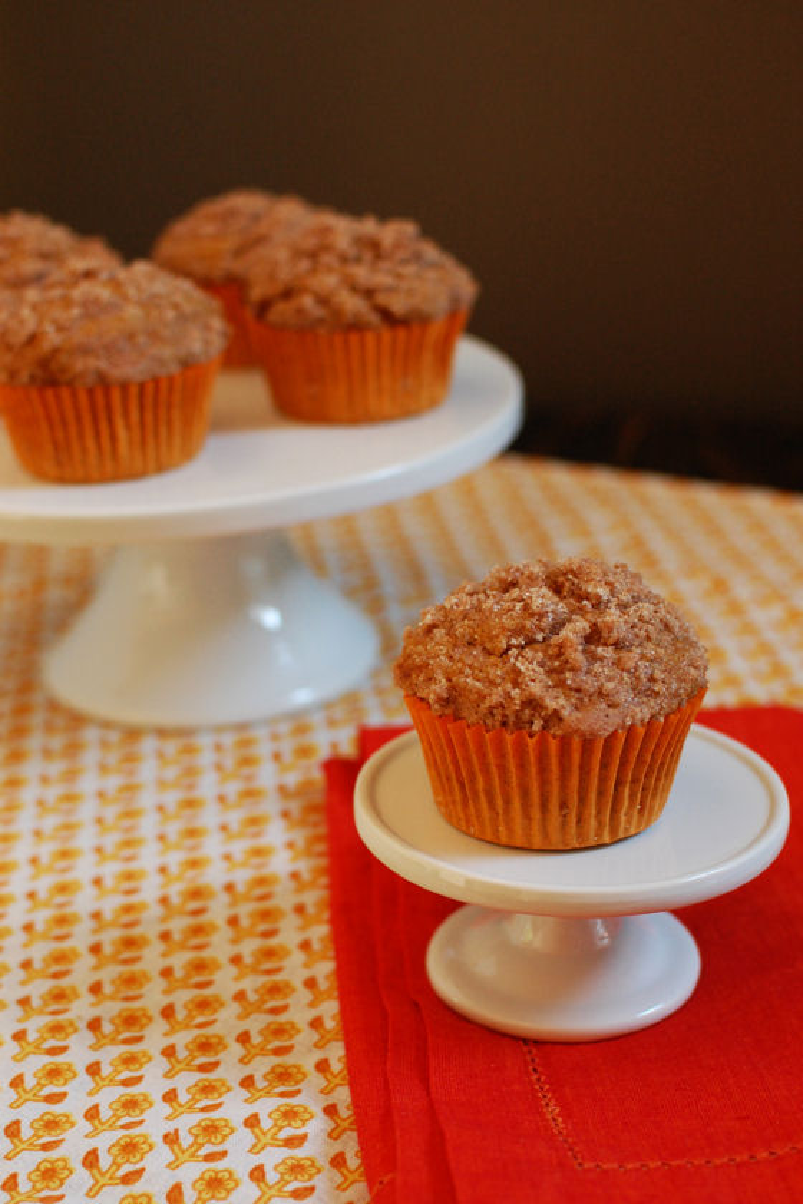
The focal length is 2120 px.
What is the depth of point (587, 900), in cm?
47.4
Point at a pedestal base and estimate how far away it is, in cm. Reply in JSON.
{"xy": [210, 637], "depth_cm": 73.0}
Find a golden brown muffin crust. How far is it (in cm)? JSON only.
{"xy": [552, 650], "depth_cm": 49.1}
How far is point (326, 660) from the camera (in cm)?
74.3
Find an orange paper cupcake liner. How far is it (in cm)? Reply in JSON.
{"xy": [549, 779], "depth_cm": 48.8}
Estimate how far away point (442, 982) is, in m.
0.53
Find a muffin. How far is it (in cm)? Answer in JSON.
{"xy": [552, 701], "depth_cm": 48.2}
